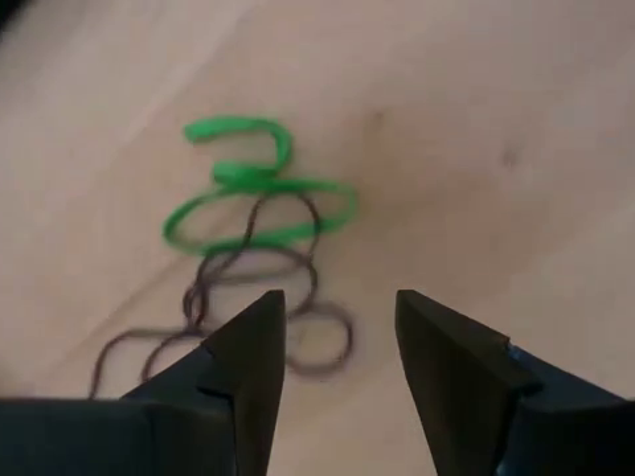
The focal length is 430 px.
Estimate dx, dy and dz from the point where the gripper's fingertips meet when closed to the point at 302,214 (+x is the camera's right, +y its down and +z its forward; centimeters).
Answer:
(-1.2, -2.9, 6.2)

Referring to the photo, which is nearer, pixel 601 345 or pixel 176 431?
pixel 176 431

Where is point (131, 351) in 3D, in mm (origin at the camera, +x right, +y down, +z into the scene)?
(-85, 52, 191)

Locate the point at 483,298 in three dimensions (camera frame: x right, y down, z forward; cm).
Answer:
(6.6, 2.4, 17.3)

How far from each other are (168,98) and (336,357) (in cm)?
12.6

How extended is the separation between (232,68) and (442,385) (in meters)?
0.14

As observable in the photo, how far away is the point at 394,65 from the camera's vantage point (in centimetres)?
15.7

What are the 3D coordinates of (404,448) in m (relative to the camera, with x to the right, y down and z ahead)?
(0.039, 0.094, 0.191)

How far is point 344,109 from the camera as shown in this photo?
0.16 metres

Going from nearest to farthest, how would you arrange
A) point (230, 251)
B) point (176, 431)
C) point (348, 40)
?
point (176, 431) → point (348, 40) → point (230, 251)

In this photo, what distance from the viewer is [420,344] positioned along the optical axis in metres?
0.09

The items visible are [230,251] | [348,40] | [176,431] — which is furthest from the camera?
[230,251]

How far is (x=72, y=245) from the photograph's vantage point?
18.3 centimetres

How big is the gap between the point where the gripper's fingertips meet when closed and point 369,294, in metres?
0.07

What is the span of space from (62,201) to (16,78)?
0.05m

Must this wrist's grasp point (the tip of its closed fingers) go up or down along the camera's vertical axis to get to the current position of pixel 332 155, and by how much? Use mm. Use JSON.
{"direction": "up", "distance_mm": 52}

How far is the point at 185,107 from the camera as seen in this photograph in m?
0.17

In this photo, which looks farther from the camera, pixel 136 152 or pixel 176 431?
pixel 136 152

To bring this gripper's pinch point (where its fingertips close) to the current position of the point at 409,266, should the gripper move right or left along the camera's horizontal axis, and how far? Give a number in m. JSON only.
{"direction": "right", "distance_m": 0.030}

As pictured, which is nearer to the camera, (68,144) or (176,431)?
(176,431)

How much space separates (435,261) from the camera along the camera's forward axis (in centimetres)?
17.2

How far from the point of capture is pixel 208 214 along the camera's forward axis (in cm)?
17.4

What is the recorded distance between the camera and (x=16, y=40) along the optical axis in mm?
165

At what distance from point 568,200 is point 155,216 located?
0.16 metres

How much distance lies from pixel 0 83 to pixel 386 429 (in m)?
0.22

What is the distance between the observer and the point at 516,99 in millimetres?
157

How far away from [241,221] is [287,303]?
3.9cm
